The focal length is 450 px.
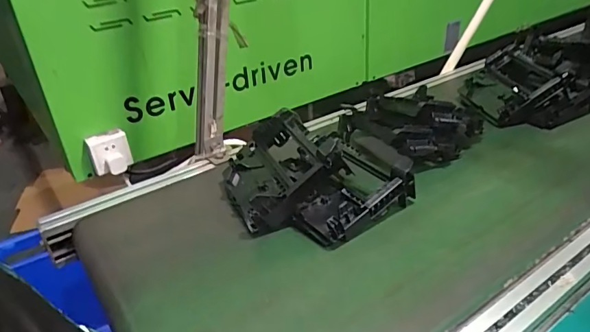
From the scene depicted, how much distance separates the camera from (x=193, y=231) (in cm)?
70.1

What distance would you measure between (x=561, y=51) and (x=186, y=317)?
993 millimetres

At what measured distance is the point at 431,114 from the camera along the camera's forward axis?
2.543ft

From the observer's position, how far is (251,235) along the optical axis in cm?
66.6

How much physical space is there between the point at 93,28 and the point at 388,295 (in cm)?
86.8

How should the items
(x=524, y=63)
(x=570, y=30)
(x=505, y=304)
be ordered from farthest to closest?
(x=570, y=30) → (x=524, y=63) → (x=505, y=304)

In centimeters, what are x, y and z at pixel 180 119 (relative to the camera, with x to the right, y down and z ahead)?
(-31.2, -12.8, 123.9)

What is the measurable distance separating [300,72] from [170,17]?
485mm

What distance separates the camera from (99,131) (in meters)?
1.082

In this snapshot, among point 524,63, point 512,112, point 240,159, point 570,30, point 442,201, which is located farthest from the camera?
point 570,30

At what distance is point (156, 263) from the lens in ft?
2.163

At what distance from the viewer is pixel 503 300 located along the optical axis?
0.514 meters

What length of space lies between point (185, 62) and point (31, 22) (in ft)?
1.122

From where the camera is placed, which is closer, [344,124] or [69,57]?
[344,124]

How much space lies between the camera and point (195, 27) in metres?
1.029

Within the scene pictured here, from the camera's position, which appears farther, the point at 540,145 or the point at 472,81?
the point at 472,81

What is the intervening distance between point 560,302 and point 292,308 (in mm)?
309

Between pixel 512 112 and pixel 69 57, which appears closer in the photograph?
pixel 512 112

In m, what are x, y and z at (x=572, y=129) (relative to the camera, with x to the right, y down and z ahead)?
(0.544, -0.071, 0.889)

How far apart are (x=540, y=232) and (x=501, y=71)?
487mm

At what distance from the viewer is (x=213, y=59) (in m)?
0.787

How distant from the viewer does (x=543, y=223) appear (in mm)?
622

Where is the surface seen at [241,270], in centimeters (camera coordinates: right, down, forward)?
(-7.3, 14.2, 61.4)
